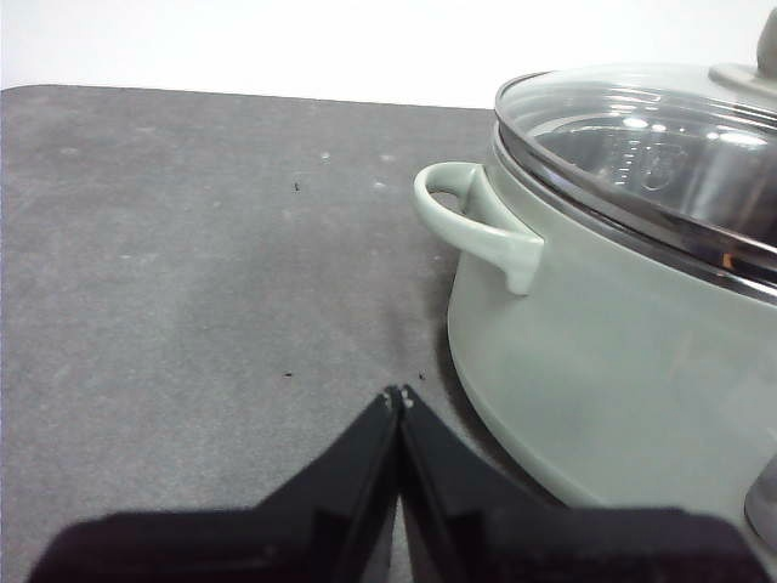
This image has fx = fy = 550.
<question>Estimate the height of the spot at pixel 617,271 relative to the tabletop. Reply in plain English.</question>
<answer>Relative to the tabletop, the height of the spot at pixel 617,271 is 123 millimeters.</answer>
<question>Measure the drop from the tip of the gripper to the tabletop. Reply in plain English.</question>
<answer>To bring its tips level with the tabletop, the hand must descend 115 millimeters.</answer>
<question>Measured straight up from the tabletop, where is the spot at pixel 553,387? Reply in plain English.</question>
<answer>Measured up from the tabletop, the spot at pixel 553,387 is at 69 millimeters.</answer>
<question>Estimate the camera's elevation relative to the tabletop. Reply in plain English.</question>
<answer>The lens's height over the tabletop is 213 millimeters.</answer>
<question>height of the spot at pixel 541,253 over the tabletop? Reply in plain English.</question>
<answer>Relative to the tabletop, the height of the spot at pixel 541,253 is 115 millimeters.</answer>
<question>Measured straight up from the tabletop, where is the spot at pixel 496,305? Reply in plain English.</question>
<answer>The spot at pixel 496,305 is 82 millimeters above the tabletop.</answer>
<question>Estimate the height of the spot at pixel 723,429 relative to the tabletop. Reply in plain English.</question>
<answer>The spot at pixel 723,429 is 89 millimeters above the tabletop.</answer>
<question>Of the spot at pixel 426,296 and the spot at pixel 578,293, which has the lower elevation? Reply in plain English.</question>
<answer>The one that's lower is the spot at pixel 426,296.</answer>
